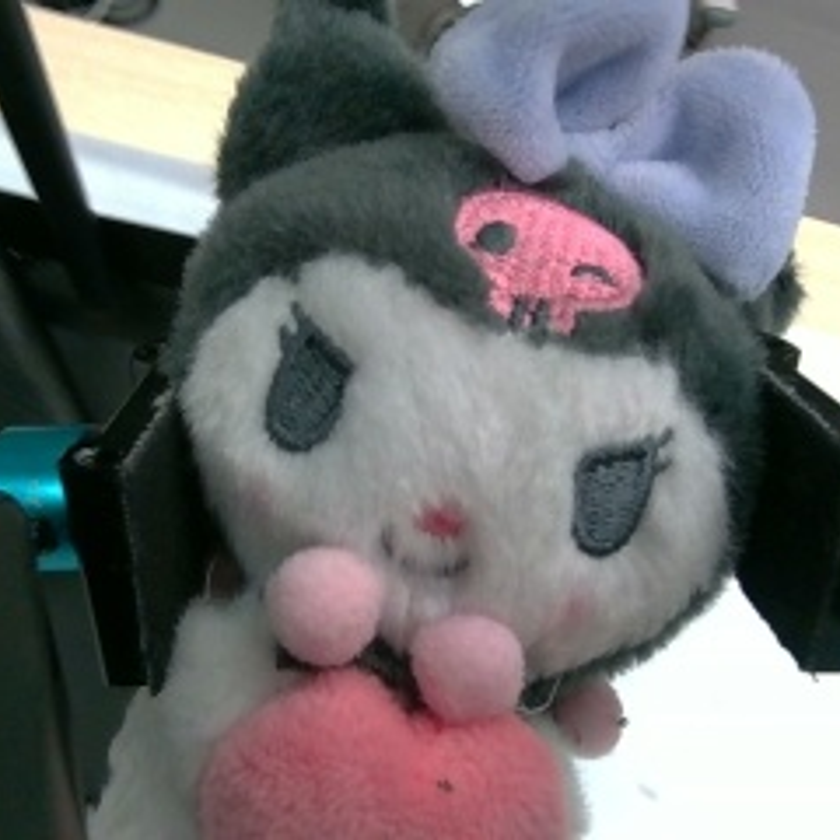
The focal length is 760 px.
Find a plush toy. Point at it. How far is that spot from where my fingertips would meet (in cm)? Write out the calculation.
Where the fingertips would meet: pixel (454, 463), depth ≈ 11.2 cm
Plush toy: pixel (491, 281), depth ≈ 8.0 cm
Forward = object depth - fingertip depth = 8.0 - 11.2 = -3.2 cm
Right of the fingertips ≈ 0.1 cm
Down from the fingertips ≈ -2.1 cm
Straight-line distance = √(forward² + right² + down²) = √((-3.2)² + 0.1² + (-2.1)²) = 3.8 cm
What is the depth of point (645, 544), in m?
0.083
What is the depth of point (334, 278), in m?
0.081
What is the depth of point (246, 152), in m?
0.095
